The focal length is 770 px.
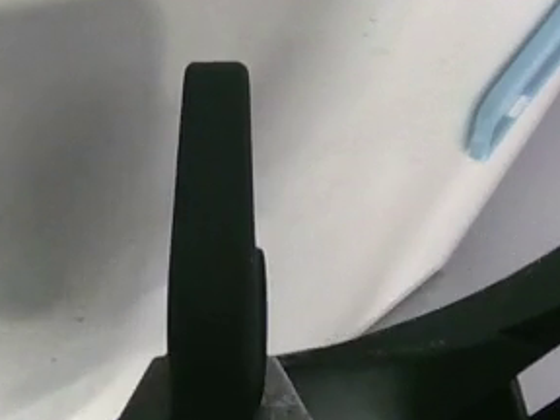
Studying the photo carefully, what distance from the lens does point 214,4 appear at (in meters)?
0.167

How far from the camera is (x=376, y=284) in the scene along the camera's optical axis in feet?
1.810

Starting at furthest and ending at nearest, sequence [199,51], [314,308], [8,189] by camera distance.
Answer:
[314,308]
[199,51]
[8,189]

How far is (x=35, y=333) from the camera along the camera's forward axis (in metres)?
0.183

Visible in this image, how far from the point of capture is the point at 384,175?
381 millimetres

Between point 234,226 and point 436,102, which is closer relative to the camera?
point 234,226

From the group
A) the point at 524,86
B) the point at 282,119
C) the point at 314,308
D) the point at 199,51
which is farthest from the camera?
the point at 524,86

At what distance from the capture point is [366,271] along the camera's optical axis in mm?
492

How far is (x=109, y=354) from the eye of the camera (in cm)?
22.9

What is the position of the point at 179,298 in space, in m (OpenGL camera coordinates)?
(-0.014, -0.012, -0.101)

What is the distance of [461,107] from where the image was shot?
428 mm

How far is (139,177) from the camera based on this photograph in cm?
18.2

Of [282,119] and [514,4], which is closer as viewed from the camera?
[282,119]

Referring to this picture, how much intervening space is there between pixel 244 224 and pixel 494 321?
0.105 meters

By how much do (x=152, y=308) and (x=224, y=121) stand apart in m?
0.131

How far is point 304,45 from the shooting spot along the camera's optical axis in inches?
8.48

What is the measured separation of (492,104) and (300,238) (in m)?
0.191

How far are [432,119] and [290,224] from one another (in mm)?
123

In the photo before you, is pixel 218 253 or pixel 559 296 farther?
pixel 559 296

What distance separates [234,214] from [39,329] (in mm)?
97

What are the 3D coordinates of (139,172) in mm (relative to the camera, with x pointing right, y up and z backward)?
(-34, 9, -181)

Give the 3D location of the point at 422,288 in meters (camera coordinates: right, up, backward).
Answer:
(0.154, -0.087, -0.836)

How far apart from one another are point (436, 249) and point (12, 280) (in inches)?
22.62
